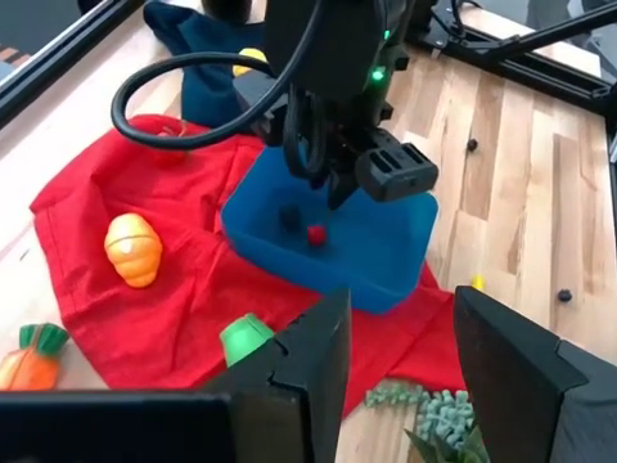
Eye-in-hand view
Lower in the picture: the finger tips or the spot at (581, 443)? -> the spot at (581, 443)
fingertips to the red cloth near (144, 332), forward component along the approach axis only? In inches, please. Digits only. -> 9
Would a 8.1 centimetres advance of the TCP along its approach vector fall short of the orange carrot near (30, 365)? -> yep
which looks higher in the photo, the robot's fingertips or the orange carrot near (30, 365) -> the robot's fingertips
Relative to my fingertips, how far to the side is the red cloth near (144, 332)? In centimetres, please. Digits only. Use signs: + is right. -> -21
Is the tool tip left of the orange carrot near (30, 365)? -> nope
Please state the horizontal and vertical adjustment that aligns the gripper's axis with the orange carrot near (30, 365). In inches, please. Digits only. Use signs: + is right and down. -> [-10, 6]
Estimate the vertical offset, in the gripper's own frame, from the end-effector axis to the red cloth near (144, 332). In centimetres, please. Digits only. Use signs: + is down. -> 15
